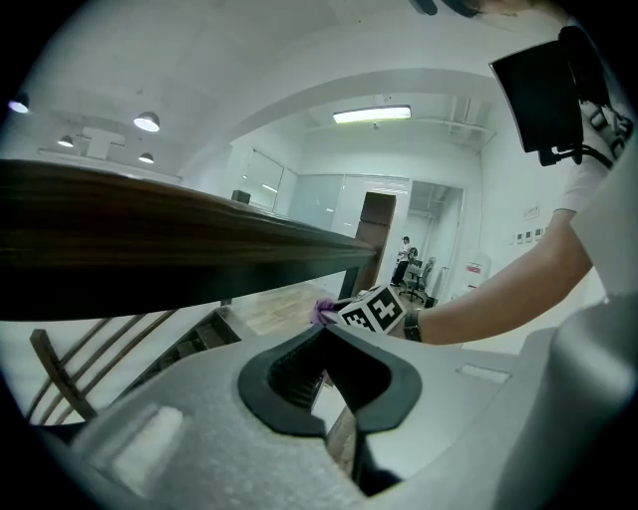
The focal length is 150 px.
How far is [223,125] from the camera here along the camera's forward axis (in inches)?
64.12

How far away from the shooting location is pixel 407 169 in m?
2.136

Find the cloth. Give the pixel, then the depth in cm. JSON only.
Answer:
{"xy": [322, 313], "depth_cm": 35.4}

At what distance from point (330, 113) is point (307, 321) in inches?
138.69

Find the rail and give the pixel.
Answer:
[149, 259]

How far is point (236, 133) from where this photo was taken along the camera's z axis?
5.189 ft

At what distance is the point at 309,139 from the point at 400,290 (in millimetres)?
4441

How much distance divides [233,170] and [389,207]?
2507 mm

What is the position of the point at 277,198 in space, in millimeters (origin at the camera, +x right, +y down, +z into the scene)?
(-942, -1112, 3109)

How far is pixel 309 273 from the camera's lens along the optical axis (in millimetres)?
210

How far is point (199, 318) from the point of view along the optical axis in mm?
1238

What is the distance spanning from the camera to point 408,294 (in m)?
3.559

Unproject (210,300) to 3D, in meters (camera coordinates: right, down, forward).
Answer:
(-0.085, 0.039, 0.098)

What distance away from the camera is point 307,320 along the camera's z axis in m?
1.705

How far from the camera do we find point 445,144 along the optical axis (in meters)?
1.763

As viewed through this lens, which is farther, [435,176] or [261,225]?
[435,176]

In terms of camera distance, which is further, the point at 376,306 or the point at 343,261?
the point at 343,261

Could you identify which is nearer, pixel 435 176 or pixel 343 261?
pixel 343 261

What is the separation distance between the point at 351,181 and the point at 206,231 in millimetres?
2958
